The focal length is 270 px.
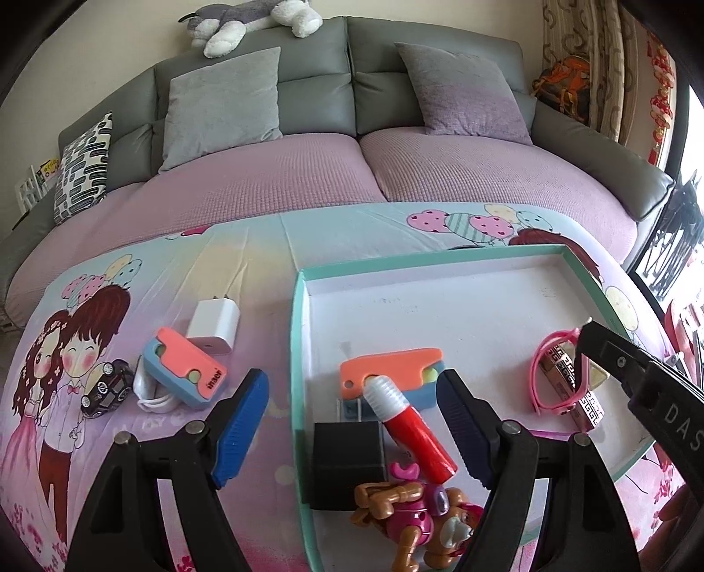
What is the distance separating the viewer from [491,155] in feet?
1.690

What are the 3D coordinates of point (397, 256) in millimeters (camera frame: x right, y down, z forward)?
(40, -40, 227)

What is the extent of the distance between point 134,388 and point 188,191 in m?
0.470

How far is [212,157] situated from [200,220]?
354mm

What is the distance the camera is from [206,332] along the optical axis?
0.643 ft

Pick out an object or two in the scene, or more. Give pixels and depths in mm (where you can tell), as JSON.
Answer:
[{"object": "white charger", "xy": [213, 325], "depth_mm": 201}, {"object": "brown-and-pink toy dog", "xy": [418, 523], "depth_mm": 91}, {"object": "plush dog", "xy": [250, 19]}, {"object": "black toy car", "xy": [108, 387]}, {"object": "white ribbed cap", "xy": [386, 397], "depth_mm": 142}, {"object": "white cable", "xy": [149, 394]}]

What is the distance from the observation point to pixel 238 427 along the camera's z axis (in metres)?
0.080

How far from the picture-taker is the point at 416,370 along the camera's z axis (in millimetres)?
166

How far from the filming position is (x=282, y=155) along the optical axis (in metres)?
0.545

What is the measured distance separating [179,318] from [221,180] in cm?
37.3

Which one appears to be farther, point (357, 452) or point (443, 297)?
point (443, 297)

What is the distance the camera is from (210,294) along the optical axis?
0.254 meters

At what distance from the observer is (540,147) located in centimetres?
71.1

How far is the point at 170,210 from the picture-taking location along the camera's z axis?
427 mm

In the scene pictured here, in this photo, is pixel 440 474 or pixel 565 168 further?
pixel 565 168

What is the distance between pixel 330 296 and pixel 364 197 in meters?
0.254

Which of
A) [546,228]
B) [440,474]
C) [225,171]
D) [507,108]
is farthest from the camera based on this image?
[507,108]

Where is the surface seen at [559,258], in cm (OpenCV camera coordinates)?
(23.9, -5.2, 23.9)
